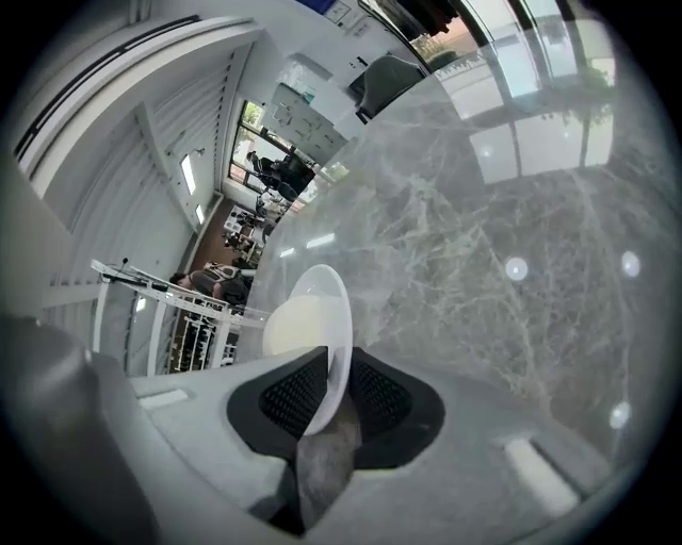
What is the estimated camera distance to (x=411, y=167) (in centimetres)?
12.3

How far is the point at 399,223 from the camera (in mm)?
117

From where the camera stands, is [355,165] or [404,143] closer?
[404,143]

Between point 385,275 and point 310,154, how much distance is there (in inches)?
132.13

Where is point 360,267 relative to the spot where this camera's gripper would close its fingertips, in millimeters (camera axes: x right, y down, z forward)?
(26, -55, 28)

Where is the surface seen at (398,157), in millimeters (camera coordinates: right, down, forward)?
(64, -121, 145)

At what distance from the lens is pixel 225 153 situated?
3271 mm

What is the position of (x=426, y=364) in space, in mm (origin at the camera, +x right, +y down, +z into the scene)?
(50, 53, 76)

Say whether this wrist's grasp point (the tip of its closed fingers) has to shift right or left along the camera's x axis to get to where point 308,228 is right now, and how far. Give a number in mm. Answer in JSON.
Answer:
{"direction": "left", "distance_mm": 44}

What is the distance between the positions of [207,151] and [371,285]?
4832 millimetres

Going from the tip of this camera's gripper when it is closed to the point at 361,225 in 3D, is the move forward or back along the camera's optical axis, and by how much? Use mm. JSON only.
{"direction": "forward", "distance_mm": 48}

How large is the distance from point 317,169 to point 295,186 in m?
0.744

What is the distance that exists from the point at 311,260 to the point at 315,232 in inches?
1.97

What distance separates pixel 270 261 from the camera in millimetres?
424

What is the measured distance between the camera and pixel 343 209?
19.7 centimetres

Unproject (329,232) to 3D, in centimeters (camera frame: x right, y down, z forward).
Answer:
(-1.0, -4.8, 20.3)

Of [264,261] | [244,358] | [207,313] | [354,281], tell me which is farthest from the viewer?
[207,313]

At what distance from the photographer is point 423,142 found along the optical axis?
12.0cm

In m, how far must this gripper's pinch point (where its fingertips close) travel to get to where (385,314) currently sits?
0.045

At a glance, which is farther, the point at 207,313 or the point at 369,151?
the point at 207,313

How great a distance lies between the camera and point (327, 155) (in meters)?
2.589

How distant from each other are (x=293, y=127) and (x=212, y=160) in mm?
2871

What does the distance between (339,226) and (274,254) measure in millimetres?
275

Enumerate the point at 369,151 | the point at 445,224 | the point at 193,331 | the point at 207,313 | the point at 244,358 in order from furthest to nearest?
the point at 193,331
the point at 207,313
the point at 244,358
the point at 369,151
the point at 445,224

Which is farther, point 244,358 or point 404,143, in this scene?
point 244,358

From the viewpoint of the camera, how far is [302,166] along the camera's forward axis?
2.993m

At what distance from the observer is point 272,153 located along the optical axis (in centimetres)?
337.6
